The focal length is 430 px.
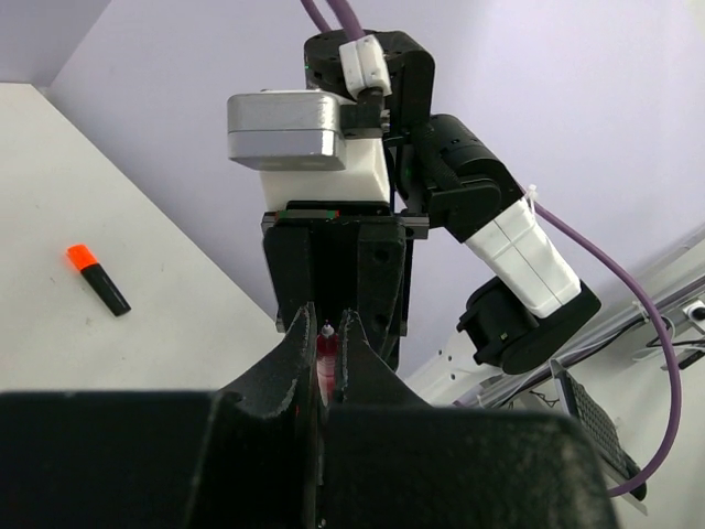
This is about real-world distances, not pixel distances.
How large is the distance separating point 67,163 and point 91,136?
15.0 centimetres

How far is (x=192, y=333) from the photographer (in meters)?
0.640

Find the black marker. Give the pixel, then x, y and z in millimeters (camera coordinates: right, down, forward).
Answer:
[97, 279], at (-323, 15, 546)

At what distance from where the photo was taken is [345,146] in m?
0.178

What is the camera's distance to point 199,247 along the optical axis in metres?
0.845

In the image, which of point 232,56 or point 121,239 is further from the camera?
point 232,56

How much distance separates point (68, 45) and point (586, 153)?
0.900 m

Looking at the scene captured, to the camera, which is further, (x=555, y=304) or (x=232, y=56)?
(x=232, y=56)

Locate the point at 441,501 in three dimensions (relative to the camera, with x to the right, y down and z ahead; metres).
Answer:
(0.006, 0.016, 0.029)

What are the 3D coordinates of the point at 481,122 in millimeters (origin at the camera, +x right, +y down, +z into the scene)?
(225, -249, 739)

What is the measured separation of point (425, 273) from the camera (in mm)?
833

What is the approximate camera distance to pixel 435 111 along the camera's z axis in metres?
0.736

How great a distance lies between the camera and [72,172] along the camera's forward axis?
2.141 feet

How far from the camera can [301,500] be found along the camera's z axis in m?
0.070

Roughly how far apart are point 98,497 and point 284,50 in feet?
2.568

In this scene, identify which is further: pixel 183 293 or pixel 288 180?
pixel 183 293

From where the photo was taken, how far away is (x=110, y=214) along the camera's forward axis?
2.169 ft

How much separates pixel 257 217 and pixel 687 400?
1.016 m
